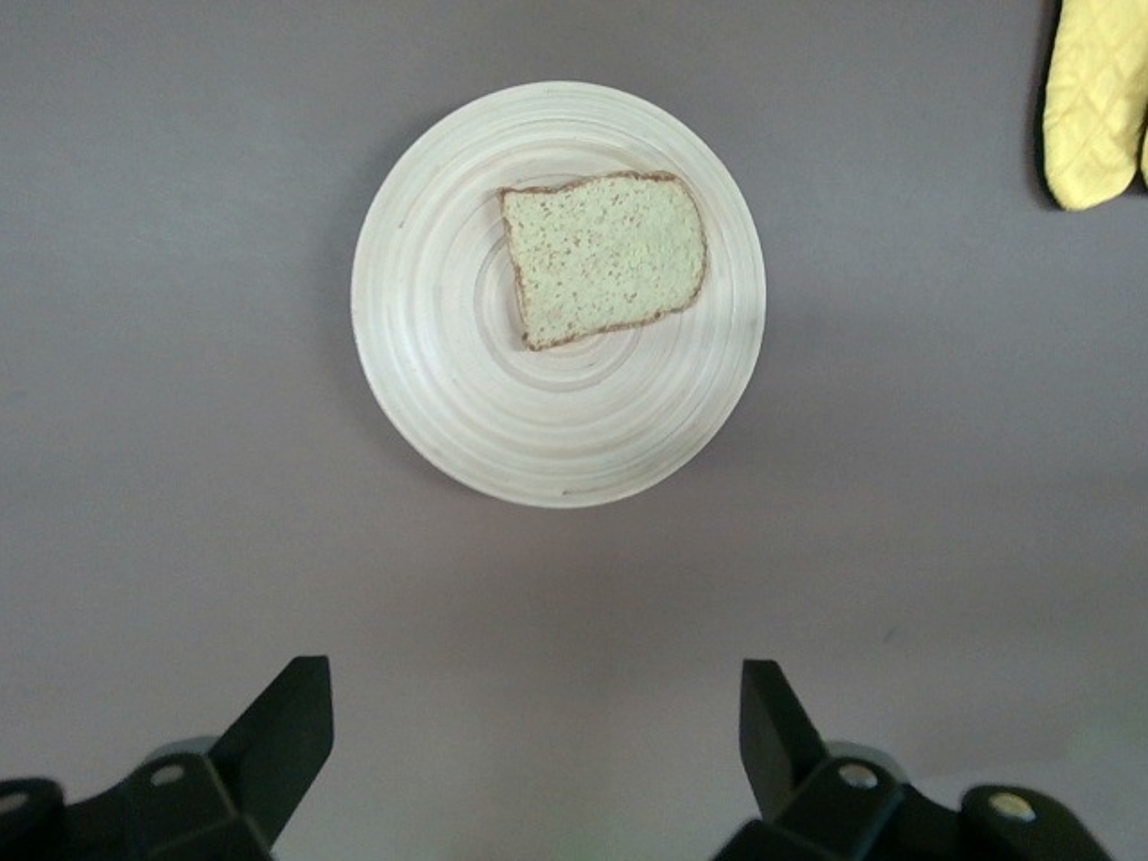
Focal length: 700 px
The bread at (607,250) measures 0.14 meters across.
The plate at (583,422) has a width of 0.30 meters.
